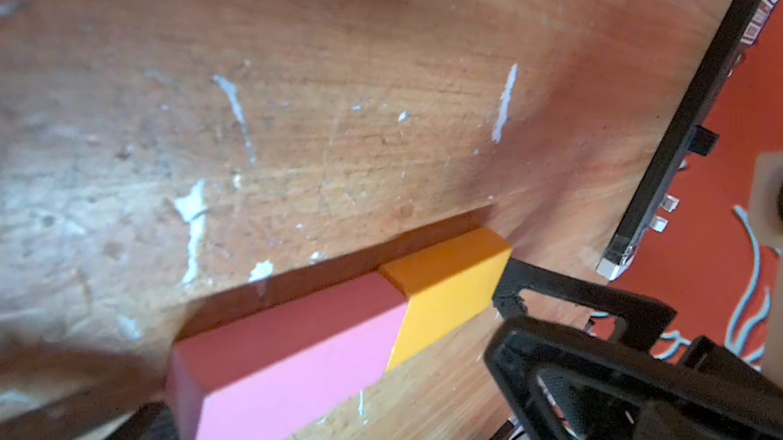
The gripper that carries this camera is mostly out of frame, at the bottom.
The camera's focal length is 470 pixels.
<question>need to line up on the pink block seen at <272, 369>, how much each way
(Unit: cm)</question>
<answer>Roughly 2.8 centimeters left and 0.7 centimeters up.</answer>
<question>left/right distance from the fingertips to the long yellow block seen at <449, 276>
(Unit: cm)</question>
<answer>My estimate is 1.5 centimeters right.</answer>
